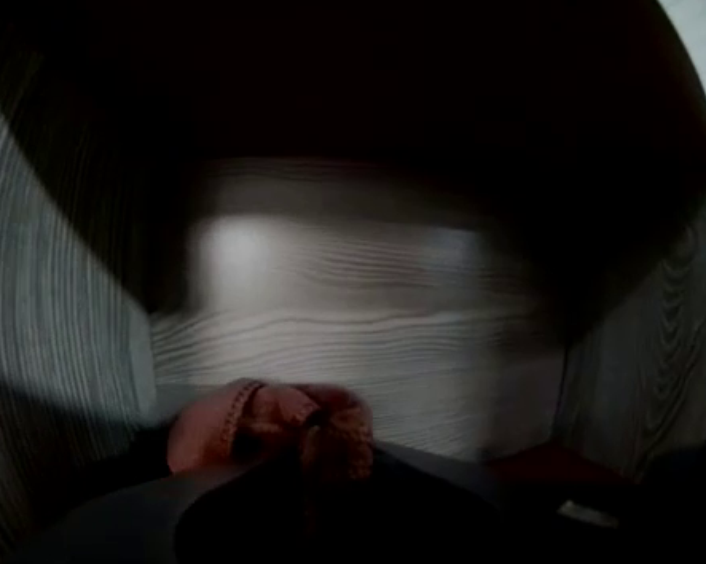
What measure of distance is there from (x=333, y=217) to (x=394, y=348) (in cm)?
7.9

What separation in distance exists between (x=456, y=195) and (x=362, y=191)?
0.202 feet

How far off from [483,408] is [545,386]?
72mm

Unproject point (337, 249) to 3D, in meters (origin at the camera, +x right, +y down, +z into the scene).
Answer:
(-0.008, -0.017, 0.128)

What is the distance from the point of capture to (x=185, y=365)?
10.2cm

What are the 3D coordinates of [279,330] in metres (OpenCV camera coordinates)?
(-0.037, 0.024, 0.117)

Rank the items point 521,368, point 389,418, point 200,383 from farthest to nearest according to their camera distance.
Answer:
point 521,368
point 389,418
point 200,383

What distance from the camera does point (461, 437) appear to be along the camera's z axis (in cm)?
13.6

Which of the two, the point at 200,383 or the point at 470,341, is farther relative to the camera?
the point at 470,341

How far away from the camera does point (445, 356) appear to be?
13.8 centimetres

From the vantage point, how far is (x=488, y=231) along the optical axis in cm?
15.2

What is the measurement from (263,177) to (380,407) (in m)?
0.14

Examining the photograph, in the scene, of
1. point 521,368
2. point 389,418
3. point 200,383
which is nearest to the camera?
point 200,383

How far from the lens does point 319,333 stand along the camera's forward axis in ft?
0.40

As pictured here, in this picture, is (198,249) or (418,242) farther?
(418,242)

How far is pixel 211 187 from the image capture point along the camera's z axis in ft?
0.38

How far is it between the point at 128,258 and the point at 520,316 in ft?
0.77

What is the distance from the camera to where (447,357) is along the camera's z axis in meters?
0.14

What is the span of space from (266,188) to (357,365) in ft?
0.35

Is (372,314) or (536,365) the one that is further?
(536,365)

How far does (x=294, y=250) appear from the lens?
0.12m

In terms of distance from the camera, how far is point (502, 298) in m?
0.15

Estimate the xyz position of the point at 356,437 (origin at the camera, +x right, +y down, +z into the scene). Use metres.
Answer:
(0.002, 0.062, 0.084)
